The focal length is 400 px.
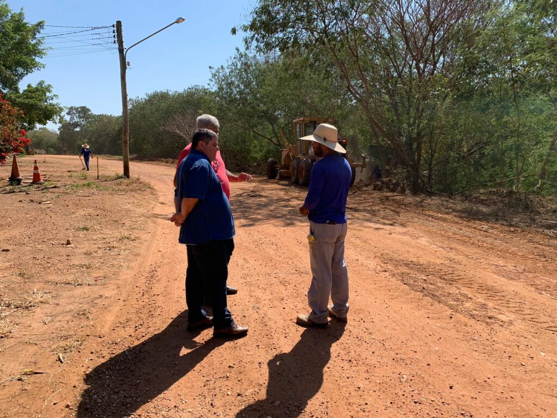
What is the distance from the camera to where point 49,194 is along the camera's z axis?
11.8 meters

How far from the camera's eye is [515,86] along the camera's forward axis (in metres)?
11.7

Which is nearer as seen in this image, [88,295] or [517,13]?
[88,295]

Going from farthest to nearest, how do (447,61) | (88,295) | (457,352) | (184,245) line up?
(447,61) → (184,245) → (88,295) → (457,352)

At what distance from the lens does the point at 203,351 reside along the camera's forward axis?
11.1ft

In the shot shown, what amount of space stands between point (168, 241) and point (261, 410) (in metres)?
4.71

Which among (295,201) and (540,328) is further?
(295,201)

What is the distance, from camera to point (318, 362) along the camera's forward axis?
3.22 metres

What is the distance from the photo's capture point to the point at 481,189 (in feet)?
44.7

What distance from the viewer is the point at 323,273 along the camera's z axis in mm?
3670

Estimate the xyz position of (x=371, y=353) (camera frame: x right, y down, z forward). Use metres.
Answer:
(0.79, 1.22, 3.36)

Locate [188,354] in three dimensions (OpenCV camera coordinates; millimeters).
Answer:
(-753, 1213, 3334)

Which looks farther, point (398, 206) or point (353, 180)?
point (353, 180)

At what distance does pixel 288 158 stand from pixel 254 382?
54.9 ft

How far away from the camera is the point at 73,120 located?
242 feet

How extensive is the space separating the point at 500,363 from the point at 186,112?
1405 inches

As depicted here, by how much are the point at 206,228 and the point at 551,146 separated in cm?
1163

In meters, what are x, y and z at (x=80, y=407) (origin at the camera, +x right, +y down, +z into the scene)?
(-1.31, 1.32, 2.65)

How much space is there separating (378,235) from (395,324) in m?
3.88

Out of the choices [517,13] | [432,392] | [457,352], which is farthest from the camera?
[517,13]

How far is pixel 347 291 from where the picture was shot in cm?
386

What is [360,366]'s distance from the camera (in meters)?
3.18

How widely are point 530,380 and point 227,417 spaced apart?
2278 mm
